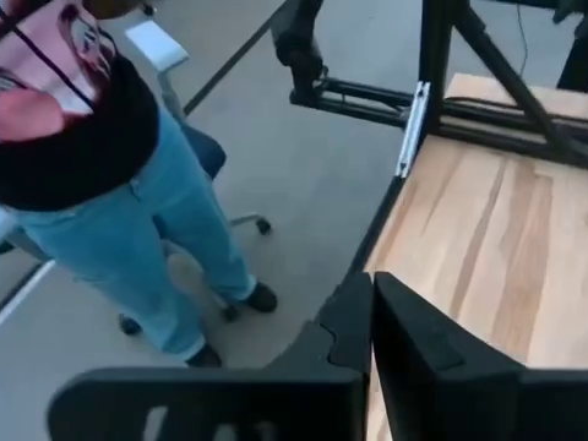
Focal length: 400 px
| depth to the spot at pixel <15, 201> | 0.71 metres |
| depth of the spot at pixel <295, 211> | 1.77 metres |
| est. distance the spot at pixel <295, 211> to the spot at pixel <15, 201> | 1.16 metres |
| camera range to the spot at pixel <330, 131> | 2.02 metres |
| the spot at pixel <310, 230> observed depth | 1.69 metres |
